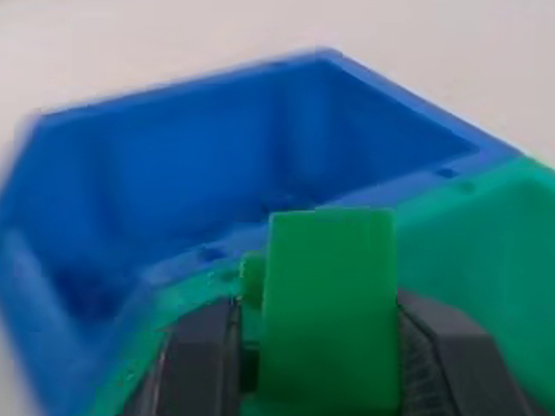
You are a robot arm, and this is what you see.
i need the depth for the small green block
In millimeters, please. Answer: 90 millimetres
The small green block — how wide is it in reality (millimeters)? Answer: 18 millimetres
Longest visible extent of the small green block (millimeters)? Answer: 28 millimetres
